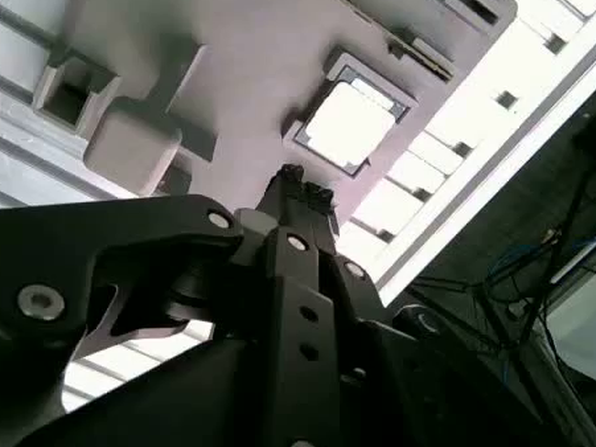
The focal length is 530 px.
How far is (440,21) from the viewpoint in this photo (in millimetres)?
310

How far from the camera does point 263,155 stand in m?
0.345

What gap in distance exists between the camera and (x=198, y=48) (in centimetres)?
30.1

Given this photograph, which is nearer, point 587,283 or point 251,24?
point 251,24

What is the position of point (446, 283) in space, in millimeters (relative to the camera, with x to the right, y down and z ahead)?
(397, 164, 1451)

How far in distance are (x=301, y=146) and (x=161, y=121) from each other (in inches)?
5.80

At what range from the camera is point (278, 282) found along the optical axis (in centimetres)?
9.8

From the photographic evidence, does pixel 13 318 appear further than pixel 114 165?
No

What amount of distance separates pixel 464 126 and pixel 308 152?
104 mm

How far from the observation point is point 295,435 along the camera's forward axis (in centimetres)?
6.6

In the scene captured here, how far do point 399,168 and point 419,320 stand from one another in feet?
0.836

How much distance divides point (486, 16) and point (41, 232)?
276 mm

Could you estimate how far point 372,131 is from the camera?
1.068ft

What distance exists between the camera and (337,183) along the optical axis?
35.9cm

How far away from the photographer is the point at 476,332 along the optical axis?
1189mm

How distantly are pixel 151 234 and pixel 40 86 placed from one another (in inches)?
8.77

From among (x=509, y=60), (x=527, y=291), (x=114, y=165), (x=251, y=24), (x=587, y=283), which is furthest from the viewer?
(x=527, y=291)

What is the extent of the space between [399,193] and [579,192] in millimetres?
1090

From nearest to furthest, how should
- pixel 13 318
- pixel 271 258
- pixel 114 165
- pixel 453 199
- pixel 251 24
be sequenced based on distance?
pixel 13 318
pixel 271 258
pixel 114 165
pixel 251 24
pixel 453 199

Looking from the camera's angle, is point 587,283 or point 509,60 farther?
point 587,283

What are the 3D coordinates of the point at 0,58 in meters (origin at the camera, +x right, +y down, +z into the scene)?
(-0.182, -0.101, 0.309)

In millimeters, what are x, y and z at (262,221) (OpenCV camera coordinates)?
(-10, 0, 139)

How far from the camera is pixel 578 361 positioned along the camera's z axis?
4.790ft
